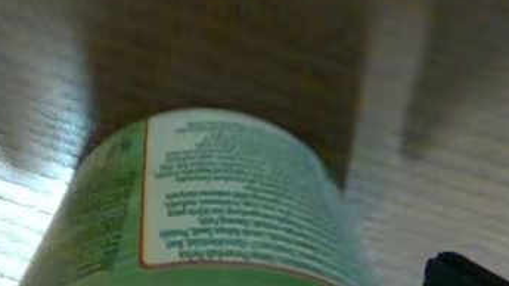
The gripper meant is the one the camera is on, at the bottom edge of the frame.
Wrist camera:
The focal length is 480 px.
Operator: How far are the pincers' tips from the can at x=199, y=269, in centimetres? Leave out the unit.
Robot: 3.6
